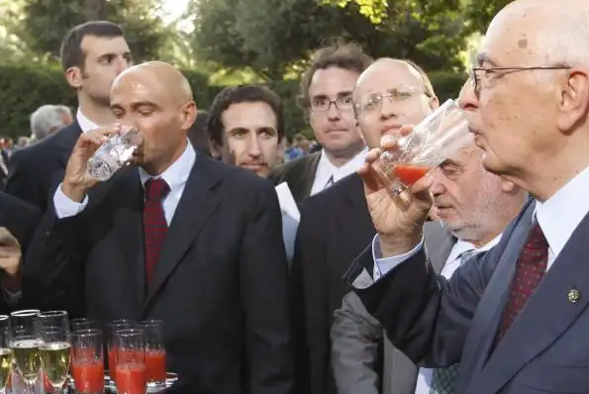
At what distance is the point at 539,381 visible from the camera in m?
2.13

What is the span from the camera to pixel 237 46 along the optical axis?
3859 centimetres

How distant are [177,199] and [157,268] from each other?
0.35 meters

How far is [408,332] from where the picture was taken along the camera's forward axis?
2.74 m

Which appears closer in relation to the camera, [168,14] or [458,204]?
[458,204]

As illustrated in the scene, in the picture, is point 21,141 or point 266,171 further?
point 21,141

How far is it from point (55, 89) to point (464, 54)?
48.7 ft

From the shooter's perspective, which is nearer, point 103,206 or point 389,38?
point 103,206

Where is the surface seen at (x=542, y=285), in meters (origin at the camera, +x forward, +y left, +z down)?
(2.22, -0.58, 0.21)

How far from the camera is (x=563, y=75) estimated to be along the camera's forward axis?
2197 mm

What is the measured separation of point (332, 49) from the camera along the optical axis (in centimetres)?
563

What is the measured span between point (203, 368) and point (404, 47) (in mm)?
30173

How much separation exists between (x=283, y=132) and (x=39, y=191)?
1.62 m

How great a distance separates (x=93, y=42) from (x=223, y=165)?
293 cm

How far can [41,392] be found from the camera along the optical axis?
124 inches

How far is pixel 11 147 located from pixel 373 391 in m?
21.2

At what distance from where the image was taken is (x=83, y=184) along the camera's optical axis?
12.6 feet

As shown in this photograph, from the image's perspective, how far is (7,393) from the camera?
3.28 m

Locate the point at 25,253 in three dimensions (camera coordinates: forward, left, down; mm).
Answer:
(4430, 1288, 272)

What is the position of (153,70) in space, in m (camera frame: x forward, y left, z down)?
(4.10, 0.62, -0.55)

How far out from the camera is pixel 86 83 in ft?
21.6

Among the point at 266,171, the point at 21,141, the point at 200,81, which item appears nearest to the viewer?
the point at 266,171

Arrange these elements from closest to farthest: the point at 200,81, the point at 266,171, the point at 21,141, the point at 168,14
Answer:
1. the point at 266,171
2. the point at 21,141
3. the point at 200,81
4. the point at 168,14
